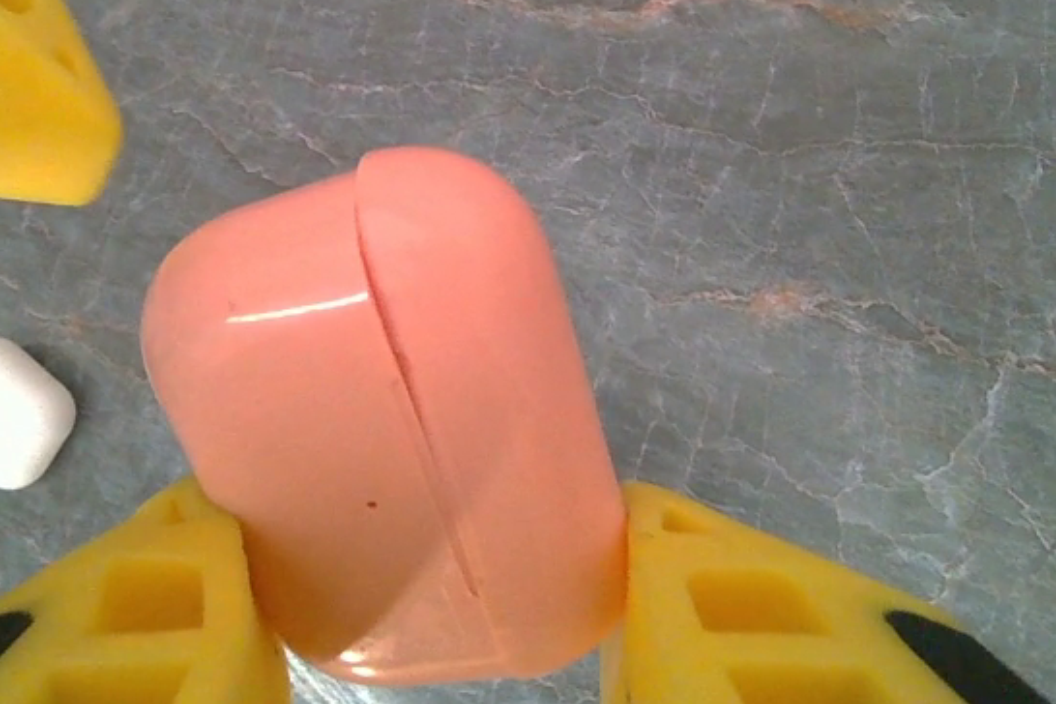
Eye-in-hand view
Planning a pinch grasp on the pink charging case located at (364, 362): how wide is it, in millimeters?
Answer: The width across the pink charging case located at (364, 362) works out to 38 millimeters.
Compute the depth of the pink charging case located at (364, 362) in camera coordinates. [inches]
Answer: The z-distance from the camera to the pink charging case located at (364, 362) is 2.7 inches.
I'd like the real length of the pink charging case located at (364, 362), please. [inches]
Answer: In real life, the pink charging case located at (364, 362) is about 2.2 inches long.
